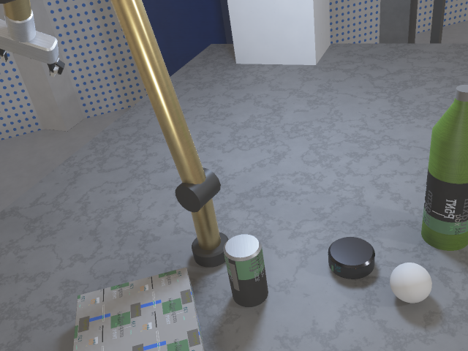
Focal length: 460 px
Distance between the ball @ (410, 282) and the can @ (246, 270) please roughly 26.8 centimeters
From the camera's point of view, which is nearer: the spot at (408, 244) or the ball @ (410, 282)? the ball @ (410, 282)
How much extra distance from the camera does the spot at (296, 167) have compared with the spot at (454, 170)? roughly 40.5 centimeters
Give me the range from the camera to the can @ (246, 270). roughly 77.6 centimeters
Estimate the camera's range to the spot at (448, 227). roughly 84.9 centimeters
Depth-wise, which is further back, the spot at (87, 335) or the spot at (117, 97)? the spot at (117, 97)
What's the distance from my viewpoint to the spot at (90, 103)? roughly 320.4 centimeters
